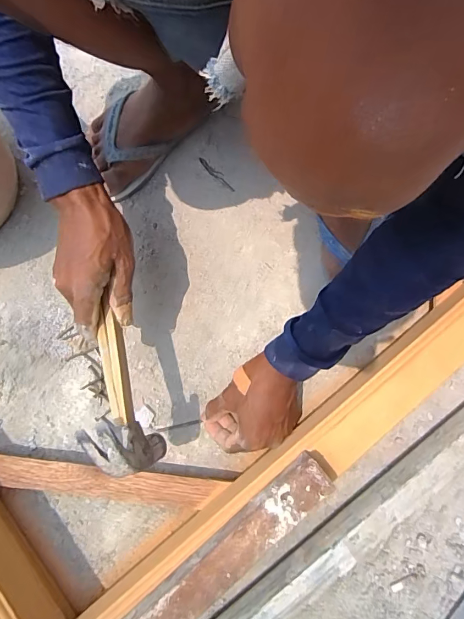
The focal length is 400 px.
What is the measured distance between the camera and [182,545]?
1.277 feet

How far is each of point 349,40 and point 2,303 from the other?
54.9 centimetres

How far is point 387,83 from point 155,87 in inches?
18.76

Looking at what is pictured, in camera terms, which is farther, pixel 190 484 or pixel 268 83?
pixel 190 484

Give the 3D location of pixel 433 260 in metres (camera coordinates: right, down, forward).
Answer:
(0.162, -0.040, 0.319)

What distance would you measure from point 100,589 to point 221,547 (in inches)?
8.64

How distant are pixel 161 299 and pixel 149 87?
0.911 feet

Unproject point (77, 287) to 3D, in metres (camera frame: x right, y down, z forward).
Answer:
(-0.149, -0.021, 0.381)

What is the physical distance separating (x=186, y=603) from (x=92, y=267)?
0.31 m

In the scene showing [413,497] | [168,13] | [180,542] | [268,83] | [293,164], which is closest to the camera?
[268,83]

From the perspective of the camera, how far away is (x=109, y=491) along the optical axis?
0.46m

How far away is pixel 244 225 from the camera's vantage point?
22.21 inches

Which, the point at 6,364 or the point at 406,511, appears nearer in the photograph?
the point at 406,511

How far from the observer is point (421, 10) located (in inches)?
4.11

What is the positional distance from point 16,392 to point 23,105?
34.0cm

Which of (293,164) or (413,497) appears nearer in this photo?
(293,164)

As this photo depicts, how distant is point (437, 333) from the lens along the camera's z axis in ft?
1.42

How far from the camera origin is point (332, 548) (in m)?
0.43

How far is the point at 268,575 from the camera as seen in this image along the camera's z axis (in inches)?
17.37

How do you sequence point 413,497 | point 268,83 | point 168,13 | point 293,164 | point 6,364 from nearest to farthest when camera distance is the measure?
point 268,83 → point 293,164 → point 168,13 → point 413,497 → point 6,364

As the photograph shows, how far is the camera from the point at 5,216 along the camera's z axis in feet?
1.77

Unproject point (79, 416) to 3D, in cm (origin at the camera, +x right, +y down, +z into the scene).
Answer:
(-19.4, 13.7, 50.6)

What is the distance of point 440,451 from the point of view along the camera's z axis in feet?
1.49
